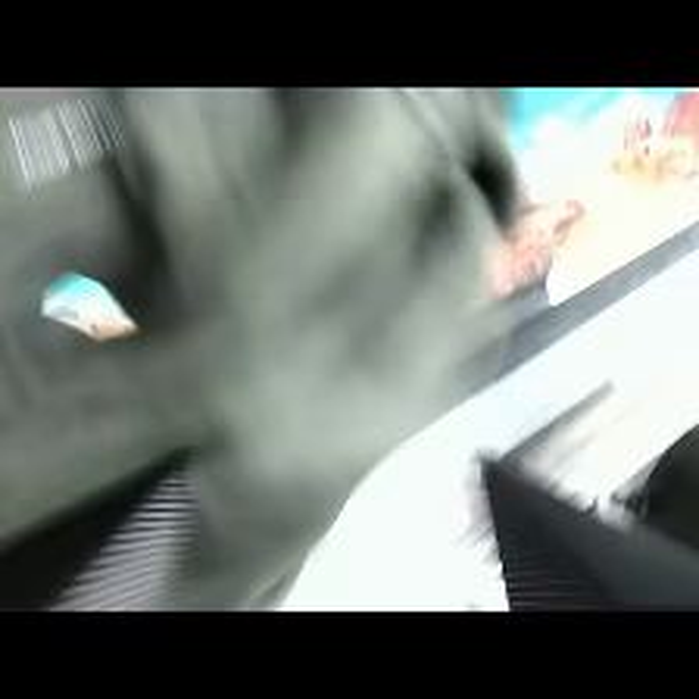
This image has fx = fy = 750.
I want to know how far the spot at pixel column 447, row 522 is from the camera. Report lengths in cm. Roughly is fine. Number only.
37
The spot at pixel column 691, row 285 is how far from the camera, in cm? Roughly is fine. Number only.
40
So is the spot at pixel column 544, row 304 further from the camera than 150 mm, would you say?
Yes
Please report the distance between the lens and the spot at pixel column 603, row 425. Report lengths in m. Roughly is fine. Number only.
0.41
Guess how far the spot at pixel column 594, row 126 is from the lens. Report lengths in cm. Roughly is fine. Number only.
32
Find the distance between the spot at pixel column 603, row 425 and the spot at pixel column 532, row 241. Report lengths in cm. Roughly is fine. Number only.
14
